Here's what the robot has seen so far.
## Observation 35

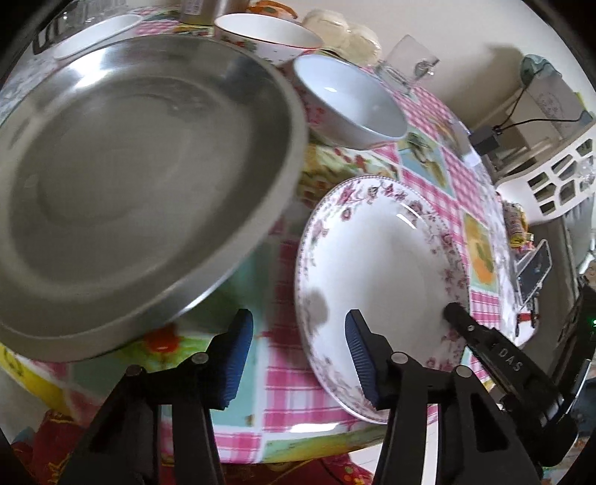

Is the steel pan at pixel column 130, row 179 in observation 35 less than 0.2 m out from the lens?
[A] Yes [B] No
[A]

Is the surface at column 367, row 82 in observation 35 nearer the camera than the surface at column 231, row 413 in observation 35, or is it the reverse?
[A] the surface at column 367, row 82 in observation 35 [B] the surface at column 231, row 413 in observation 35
[B]

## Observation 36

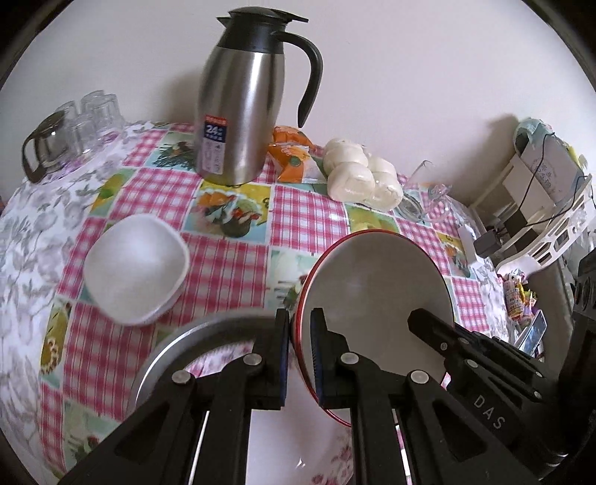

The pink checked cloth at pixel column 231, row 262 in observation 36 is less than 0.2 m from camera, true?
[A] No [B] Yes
[A]

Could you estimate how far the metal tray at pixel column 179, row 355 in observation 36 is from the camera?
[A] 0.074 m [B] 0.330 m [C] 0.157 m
[C]

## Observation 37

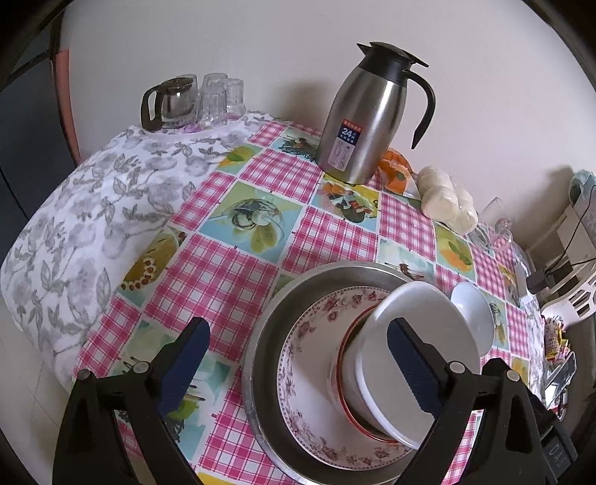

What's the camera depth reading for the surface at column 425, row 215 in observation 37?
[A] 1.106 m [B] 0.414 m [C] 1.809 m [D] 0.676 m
[B]

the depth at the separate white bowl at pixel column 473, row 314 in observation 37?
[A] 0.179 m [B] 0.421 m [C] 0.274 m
[C]

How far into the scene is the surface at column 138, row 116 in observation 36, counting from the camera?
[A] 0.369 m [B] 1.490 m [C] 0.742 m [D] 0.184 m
[A]

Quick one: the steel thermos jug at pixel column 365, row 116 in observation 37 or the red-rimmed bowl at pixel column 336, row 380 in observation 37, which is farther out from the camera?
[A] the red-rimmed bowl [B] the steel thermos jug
[B]

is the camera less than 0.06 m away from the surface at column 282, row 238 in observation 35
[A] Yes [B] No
[B]

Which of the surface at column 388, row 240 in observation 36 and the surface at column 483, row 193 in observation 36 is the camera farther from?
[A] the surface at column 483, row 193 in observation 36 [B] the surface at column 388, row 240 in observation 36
[A]

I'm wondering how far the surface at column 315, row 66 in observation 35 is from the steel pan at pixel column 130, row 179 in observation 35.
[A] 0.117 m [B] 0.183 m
[B]

